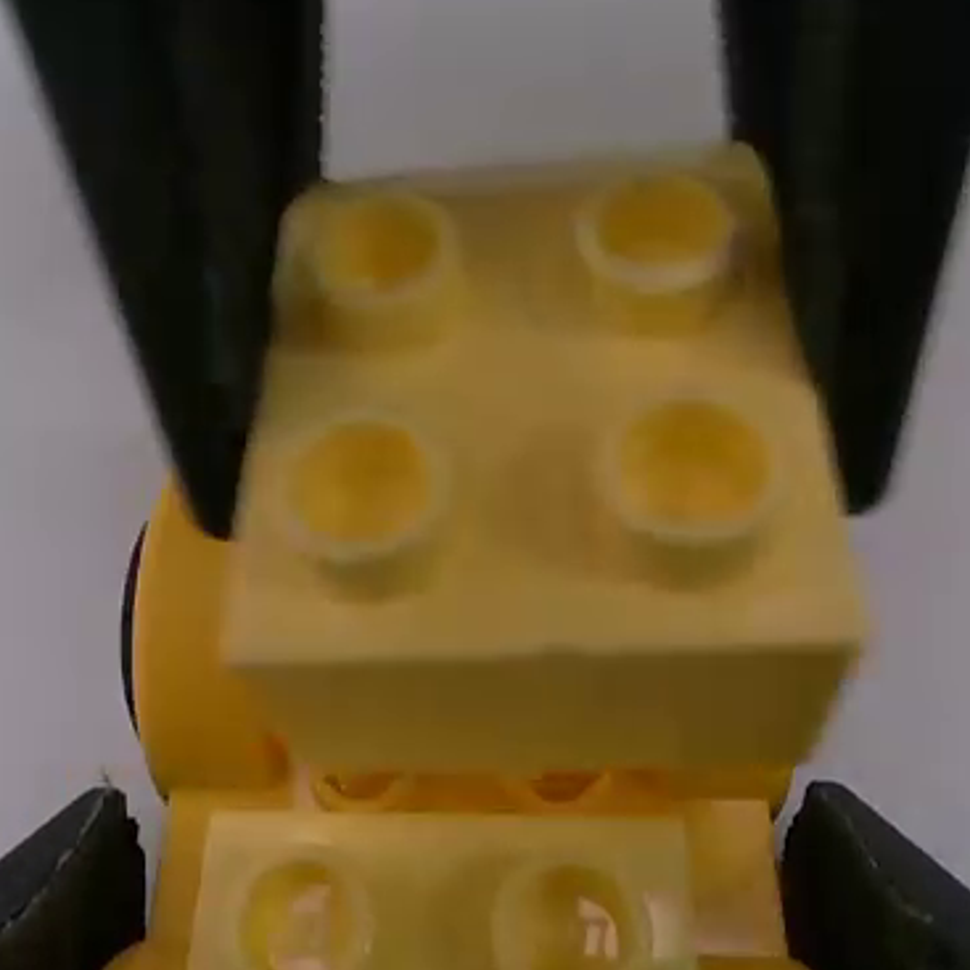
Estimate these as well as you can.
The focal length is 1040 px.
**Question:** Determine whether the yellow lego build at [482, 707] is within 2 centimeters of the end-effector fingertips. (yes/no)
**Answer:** no

